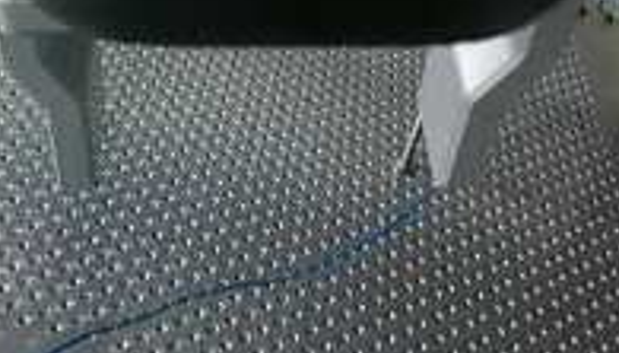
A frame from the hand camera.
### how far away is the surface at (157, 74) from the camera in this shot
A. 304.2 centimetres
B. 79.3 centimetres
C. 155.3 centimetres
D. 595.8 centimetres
B

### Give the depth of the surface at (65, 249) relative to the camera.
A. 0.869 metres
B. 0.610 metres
B

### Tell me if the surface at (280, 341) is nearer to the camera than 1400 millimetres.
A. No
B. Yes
B

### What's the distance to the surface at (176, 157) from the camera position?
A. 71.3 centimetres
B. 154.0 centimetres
A

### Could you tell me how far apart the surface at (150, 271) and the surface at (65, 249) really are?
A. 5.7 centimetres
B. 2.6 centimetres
A

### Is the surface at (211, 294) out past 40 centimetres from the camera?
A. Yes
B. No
A

